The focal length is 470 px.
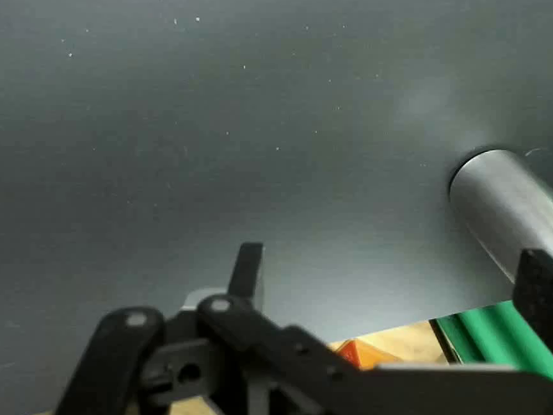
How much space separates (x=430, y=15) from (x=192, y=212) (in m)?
0.325

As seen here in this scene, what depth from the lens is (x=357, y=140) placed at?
1.682 ft

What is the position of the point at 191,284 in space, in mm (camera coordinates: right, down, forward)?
(-108, 99, 607)

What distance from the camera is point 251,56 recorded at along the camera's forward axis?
452mm

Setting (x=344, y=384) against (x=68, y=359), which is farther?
(x=68, y=359)

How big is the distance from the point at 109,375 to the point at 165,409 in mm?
30

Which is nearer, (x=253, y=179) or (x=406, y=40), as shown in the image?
(x=406, y=40)

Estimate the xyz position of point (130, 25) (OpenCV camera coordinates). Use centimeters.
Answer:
(-12.9, -16.2, 42.7)

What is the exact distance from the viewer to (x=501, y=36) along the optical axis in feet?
1.512

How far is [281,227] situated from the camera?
57.0 cm

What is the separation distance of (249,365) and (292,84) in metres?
0.407

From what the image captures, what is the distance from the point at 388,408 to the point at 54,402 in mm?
763

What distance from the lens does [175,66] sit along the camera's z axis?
17.77 inches

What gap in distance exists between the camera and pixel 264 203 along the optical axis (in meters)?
0.548

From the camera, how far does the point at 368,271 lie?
62.6 centimetres

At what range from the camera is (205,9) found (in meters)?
0.425

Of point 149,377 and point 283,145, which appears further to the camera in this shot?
point 283,145

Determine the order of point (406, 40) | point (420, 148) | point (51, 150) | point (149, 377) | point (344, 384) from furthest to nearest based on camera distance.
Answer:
point (420, 148), point (51, 150), point (406, 40), point (149, 377), point (344, 384)

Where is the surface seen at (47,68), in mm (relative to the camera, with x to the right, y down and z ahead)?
(-207, -126, 442)

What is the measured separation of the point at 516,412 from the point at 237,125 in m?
0.435

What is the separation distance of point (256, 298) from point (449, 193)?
48.2 centimetres

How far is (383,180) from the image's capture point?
0.546m

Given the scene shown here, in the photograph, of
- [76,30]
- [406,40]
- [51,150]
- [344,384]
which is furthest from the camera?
[51,150]
